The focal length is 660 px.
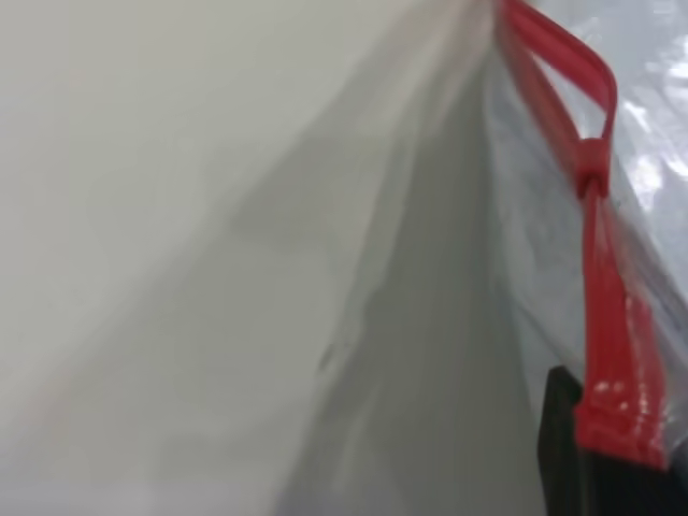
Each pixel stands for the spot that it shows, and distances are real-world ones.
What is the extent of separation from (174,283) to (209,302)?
0.010 m

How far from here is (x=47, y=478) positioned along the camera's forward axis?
0.145 metres

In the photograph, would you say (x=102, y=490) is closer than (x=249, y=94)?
Yes

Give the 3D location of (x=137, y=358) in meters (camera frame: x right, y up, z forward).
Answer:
(-0.052, -0.023, 0.161)

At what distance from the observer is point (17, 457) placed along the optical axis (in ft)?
0.476

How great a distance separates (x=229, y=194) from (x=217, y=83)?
0.037 meters

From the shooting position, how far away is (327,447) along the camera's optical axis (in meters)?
0.169

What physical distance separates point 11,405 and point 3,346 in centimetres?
1.4

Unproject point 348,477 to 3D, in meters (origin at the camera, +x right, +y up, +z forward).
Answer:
(-0.001, -0.054, 0.169)

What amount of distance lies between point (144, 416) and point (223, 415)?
0.060ft

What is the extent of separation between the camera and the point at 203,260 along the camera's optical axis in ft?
0.574

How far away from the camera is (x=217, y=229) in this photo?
18.0cm

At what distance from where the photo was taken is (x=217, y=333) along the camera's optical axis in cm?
16.9

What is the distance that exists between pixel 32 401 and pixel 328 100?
123 mm

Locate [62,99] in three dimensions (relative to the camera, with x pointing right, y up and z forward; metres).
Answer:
(-0.077, 0.045, 0.179)

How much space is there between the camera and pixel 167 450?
0.156m

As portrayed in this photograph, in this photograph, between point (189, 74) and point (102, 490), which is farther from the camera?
point (189, 74)

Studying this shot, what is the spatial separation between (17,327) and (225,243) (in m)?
0.054

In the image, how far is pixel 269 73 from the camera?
207 millimetres

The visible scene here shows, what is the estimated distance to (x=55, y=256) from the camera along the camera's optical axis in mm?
163
